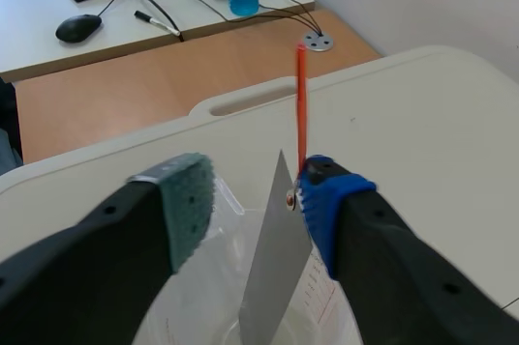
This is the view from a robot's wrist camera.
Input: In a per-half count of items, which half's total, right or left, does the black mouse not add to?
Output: right
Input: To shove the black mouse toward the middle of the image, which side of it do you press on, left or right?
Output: left
